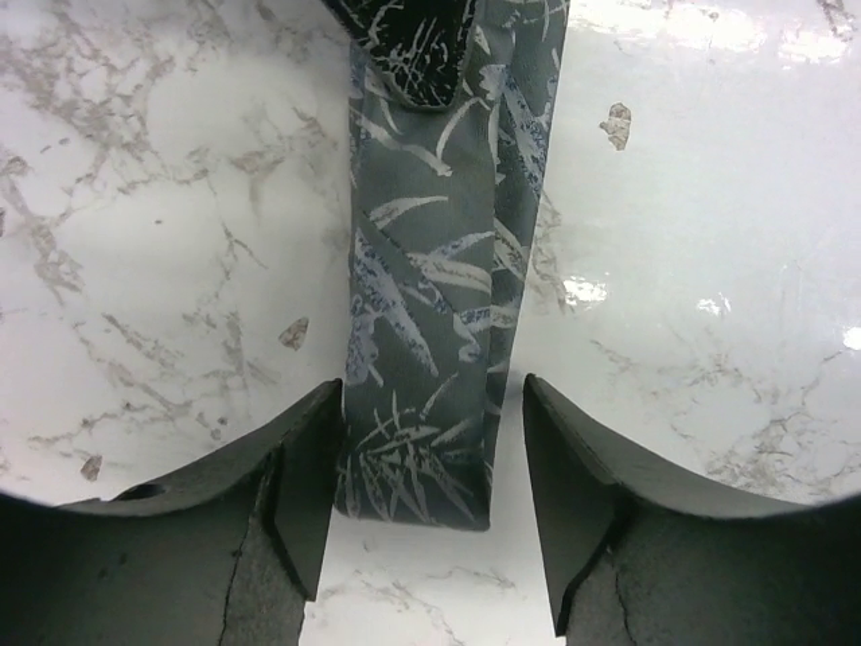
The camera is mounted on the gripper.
With the gripper as reference, the marble @ [175, 221] sits to the left.
